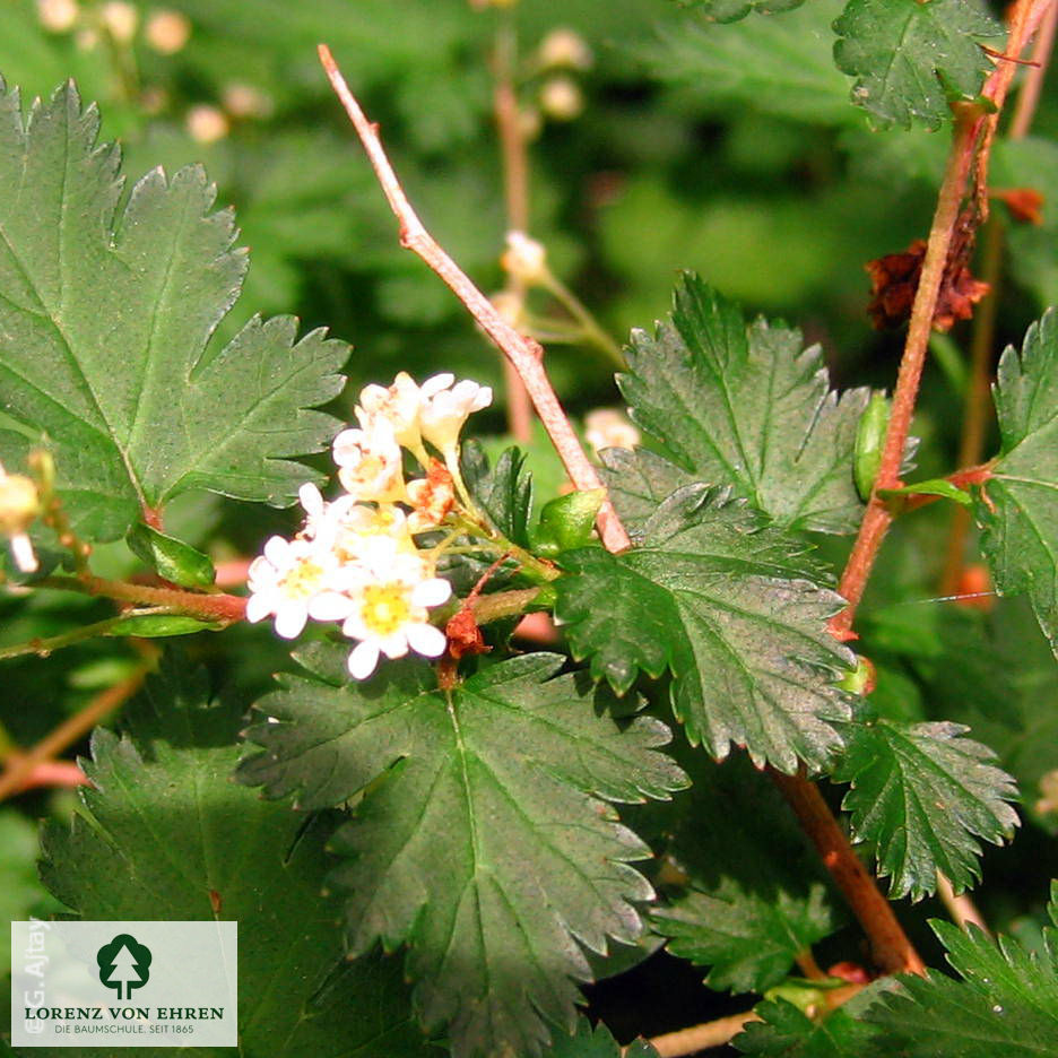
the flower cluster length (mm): 18
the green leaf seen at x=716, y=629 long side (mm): 18
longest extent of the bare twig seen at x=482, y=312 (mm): 37
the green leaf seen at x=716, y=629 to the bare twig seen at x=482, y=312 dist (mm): 25
